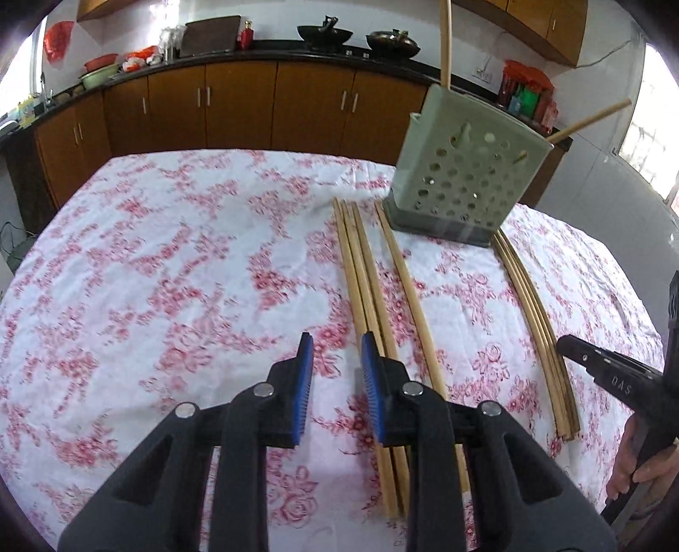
Along the viewing direction, how far away is pixel 262,159? I need it in meters. Digits only.
Answer:
0.298
In terms of distance from the camera, by what margin does pixel 405,101 exceed pixel 307,456? I need it in meters. Digits only.
Answer:
0.951
I wonder if pixel 248,222 is further away from the camera than pixel 448,395.
Answer:
yes
